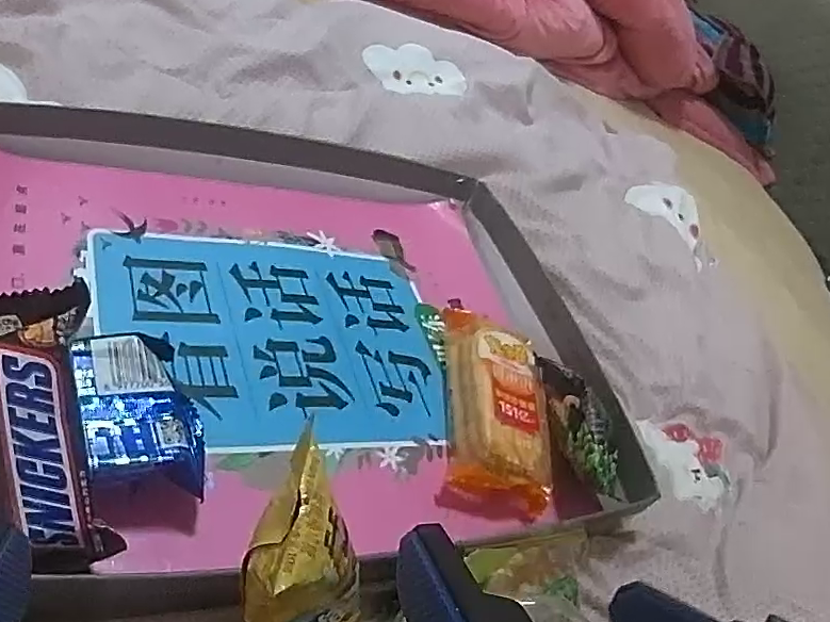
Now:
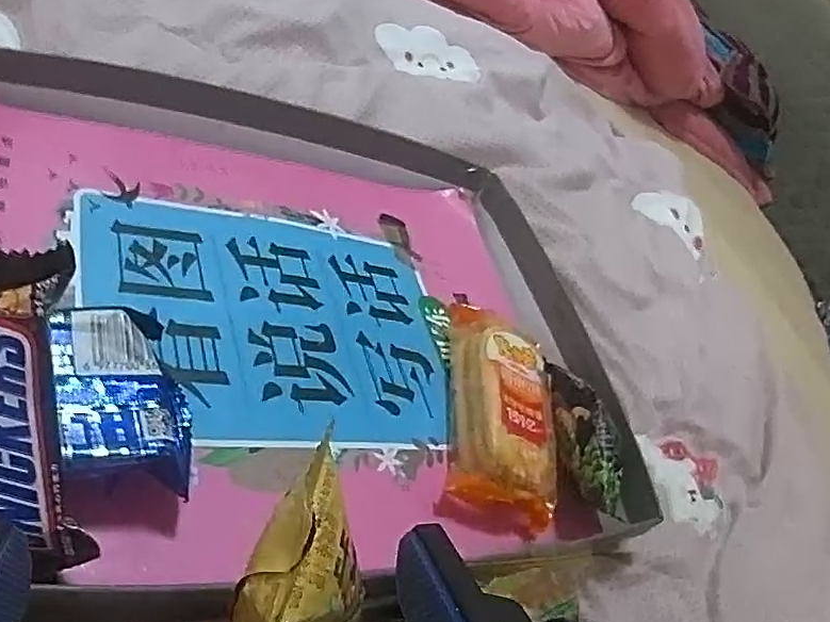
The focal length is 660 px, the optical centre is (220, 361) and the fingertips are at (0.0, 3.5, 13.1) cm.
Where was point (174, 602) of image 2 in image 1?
[191, 588]
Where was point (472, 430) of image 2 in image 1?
[468, 425]
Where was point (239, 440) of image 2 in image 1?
[249, 446]
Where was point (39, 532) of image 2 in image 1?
[72, 531]
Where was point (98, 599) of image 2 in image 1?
[123, 586]
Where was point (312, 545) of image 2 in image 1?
[300, 517]
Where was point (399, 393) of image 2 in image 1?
[397, 395]
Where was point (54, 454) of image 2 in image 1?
[82, 463]
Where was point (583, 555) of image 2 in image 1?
[577, 532]
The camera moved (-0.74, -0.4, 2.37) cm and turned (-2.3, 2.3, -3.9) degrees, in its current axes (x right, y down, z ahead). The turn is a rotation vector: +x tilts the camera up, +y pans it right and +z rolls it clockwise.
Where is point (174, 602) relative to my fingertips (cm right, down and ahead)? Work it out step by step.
In image 1: (191, 588)
Lens distortion: small
Corrected for the turn = (191, 588) rotated by (2.3, -2.3, 3.9) degrees = (151, 556)
Shift in y = 556 - 602 = -46 px
Pixels from centre = 556 - 361 = 195 px
Depth = (focal length × move down - pixels from centre × move ahead) / shift = (660 × (-0.4) - 195 × 2.37) / (-46) = (-264 - 462.15) / (-46) = -726.15 / (-46) = 15.8 cm
Right of the camera ≈ -1.2 cm
Down from the camera ≈ 6.1 cm
From the fingertips = (right, down, depth) - fingertips = (-1.2, 6.1, 15.8) - (0.0, 3.5, 13.1) = (-1.2, 2.6, 2.7) cm
Between the fingers? no
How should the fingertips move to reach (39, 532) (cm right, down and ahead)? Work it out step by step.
In image 1: (72, 531)
Lens distortion: small
Corrected for the turn = (72, 531) rotated by (2.3, -2.3, 3.9) degrees = (35, 493)
Shift in y = 493 - 532 = -39 px
Pixels from centre = 493 - 361 = 132 px
Depth = (focal length × move down - pixels from centre × move ahead) / shift = (660 × (-0.4) - 132 × 2.37) / (-39) = (-264 - 312.84) / (-39) = -576.84 / (-39) = 14.8 cm
Right of the camera ≈ -4.3 cm
Down from the camera ≈ 4.0 cm
From the fingertips = (right, down, depth) - fingertips = (-4.3, 4.0, 14.8) - (0.0, 3.5, 13.1) = (-4.3, 0.5, 1.7) cm
Between the fingers? no
